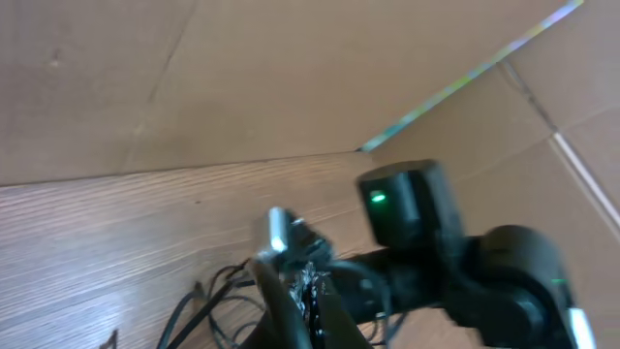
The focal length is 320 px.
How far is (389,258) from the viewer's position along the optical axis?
0.887ft

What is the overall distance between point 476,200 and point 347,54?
1.883 feet

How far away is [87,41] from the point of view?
0.925ft

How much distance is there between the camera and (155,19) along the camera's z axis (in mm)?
293

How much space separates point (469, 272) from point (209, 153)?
0.472 metres

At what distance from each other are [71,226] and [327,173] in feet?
1.855

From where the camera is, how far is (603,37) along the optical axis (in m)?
0.635

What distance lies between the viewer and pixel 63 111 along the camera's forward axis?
1.118 ft

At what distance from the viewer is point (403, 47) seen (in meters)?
0.535

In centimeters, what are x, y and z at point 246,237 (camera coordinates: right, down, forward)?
(-12.1, 11.6, 59.0)

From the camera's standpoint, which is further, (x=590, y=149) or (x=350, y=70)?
(x=590, y=149)

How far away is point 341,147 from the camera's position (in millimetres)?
893

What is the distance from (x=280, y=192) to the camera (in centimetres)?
70.0

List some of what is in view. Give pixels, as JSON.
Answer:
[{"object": "strands", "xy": [214, 301]}]

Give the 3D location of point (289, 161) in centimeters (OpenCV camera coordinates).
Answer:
(-5.3, -3.3, 76.9)

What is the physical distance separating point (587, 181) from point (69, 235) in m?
0.956

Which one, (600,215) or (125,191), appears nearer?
(125,191)

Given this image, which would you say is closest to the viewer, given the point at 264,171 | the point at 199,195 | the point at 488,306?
the point at 488,306
